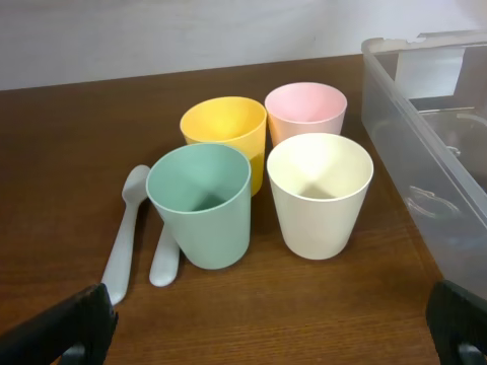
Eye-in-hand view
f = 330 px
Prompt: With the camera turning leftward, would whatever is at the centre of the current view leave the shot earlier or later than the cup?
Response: later

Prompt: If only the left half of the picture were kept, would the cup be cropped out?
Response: yes

